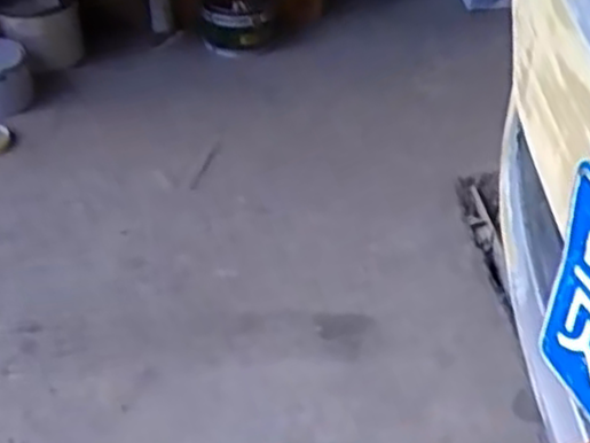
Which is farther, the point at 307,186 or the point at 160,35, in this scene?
the point at 160,35

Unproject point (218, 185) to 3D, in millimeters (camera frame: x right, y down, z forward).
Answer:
(-128, -60, 1449)

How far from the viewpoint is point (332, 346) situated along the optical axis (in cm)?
117.6

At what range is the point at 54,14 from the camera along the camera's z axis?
1.595 metres

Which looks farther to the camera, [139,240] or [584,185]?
[139,240]

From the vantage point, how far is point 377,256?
1.292m

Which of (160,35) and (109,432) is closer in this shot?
(109,432)

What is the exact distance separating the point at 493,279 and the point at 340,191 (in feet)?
0.928

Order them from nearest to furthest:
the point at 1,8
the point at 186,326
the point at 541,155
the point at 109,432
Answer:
the point at 541,155 < the point at 109,432 < the point at 186,326 < the point at 1,8

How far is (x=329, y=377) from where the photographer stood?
1.128 metres

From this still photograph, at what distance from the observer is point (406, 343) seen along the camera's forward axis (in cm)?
115.2

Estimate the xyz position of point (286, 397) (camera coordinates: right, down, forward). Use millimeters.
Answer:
(-10, 227, 1114)

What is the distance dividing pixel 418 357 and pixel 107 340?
1.408 ft

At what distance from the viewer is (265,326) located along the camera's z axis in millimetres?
1203

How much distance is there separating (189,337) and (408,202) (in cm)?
44.4

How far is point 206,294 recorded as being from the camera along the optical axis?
4.048 feet

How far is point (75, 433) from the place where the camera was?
1091 mm

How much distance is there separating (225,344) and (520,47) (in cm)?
69.2

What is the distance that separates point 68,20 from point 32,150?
0.274 m

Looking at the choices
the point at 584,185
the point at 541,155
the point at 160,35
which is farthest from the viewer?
the point at 160,35

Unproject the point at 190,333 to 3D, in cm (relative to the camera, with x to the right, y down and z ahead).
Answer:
(-14.3, 15.4, 119.9)

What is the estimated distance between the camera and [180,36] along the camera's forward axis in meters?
1.754

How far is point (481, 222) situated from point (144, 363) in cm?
58.4
